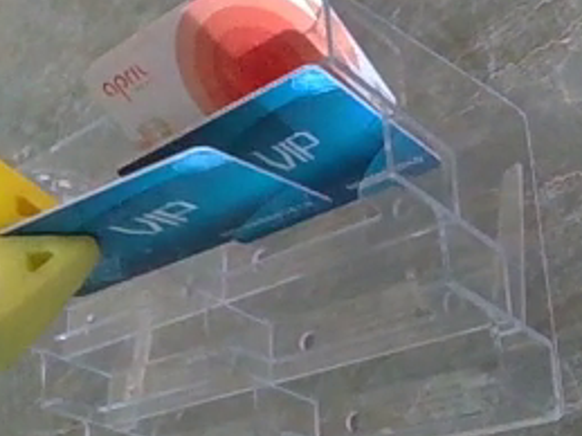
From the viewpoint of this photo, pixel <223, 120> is 22 cm away.
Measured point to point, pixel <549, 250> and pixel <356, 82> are 9 cm apart.
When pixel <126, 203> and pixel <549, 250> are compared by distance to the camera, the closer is pixel <126, 203>.
